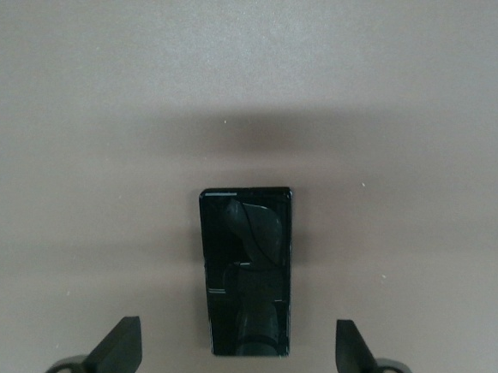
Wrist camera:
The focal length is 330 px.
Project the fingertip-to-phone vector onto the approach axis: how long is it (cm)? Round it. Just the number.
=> 11
